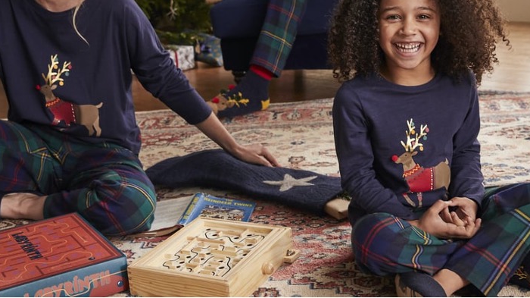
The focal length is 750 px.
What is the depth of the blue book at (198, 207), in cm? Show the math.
Opposite edges: (152, 222), (255, 204)
True span ≈ 24.7 cm
Apparent span = √((255 - 152)² + (222 - 204)²) = 105 px
Distance = focal length × true span / apparent span = 750 × 24.7 / 105 = 176.4 cm
